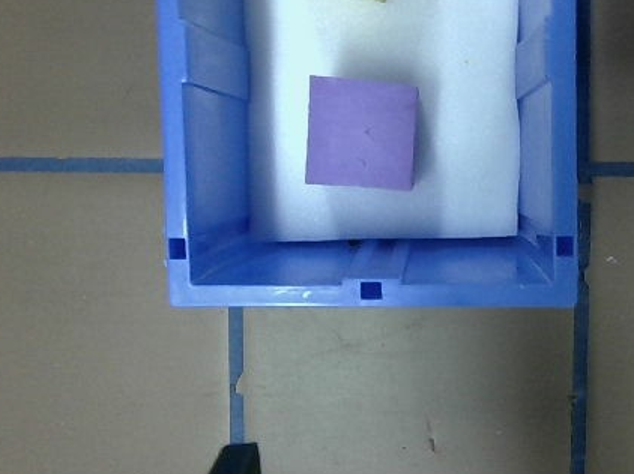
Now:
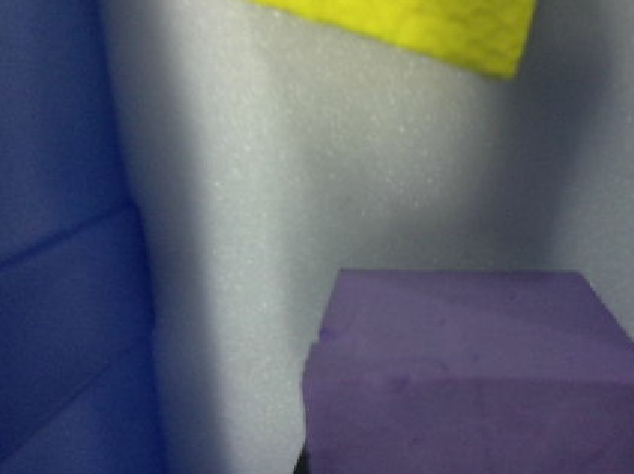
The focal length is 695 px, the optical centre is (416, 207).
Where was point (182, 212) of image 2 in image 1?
[262, 53]
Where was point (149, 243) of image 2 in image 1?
[247, 65]
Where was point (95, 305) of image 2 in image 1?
[232, 71]
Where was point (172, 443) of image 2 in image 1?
[249, 153]
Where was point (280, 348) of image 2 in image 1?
[298, 115]
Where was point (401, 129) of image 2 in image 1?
[354, 22]
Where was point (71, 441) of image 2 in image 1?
[223, 111]
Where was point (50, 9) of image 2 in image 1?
out of view
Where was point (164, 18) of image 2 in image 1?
out of view
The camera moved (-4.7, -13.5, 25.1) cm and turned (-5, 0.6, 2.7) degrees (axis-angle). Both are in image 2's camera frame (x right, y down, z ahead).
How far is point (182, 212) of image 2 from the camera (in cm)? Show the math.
Match in image 1: (262, 53)
Lens distortion: small
Corrected for the turn = (262, 53) rotated by (5, -0.6, -2.7) degrees = (242, -5)
Parallax in y = -5 - 212 = -217 px
Pixels from centre = -5 - 207 = -212 px
Depth = (focal length * move down - pixels from centre * move ahead) / parallax = (695 * (-13.5) - (-212) * 25.1) / (-217) = (-9382.5 - (-5321.2)) / (-217) = -4061.3 / (-217) = 18.7 cm
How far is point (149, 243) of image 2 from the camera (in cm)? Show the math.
Match in image 1: (247, 65)
Lens distortion: small
Corrected for the turn = (247, 65) rotated by (5, -0.6, -2.7) degrees = (227, 9)
Parallax in y = 9 - 243 = -234 px
Pixels from centre = 9 - 207 = -198 px
Depth = (focal length * move down - pixels from centre * move ahead) / parallax = (695 * (-13.5) - (-198) * 25.1) / (-234) = (-9382.5 - (-4969.8)) / (-234) = -4412.7 / (-234) = 18.9 cm
